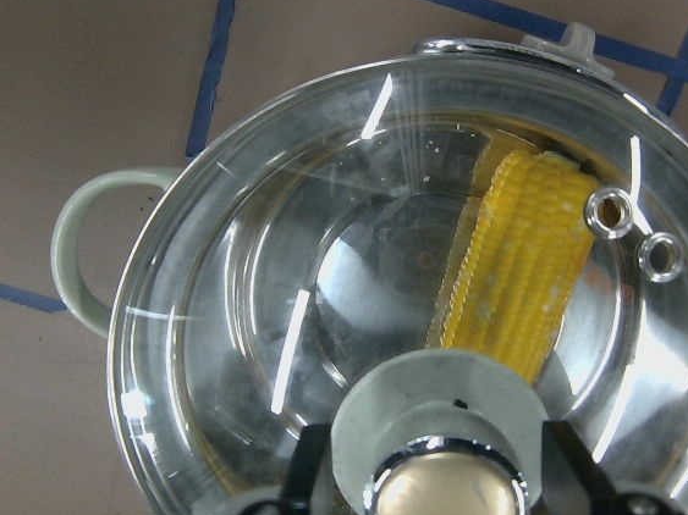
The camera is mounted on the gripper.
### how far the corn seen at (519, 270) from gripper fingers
97 millimetres

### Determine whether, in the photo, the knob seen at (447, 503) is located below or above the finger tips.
below

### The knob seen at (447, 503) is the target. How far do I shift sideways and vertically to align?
right 2 millimetres and down 8 millimetres

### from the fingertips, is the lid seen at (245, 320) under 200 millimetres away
yes

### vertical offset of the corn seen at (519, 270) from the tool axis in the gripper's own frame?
up 39 millimetres

